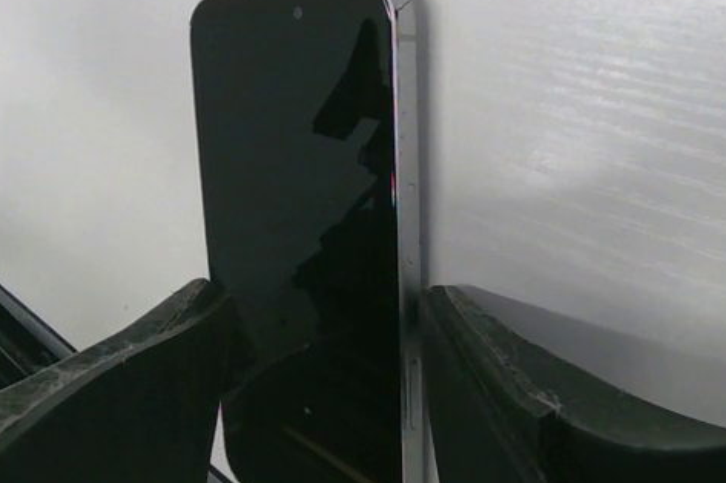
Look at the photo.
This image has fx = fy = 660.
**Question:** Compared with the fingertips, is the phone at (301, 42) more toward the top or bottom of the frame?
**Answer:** top

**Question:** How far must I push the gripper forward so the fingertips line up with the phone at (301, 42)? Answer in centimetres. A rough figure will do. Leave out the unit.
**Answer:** 5

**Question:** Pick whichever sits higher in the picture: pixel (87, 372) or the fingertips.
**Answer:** the fingertips

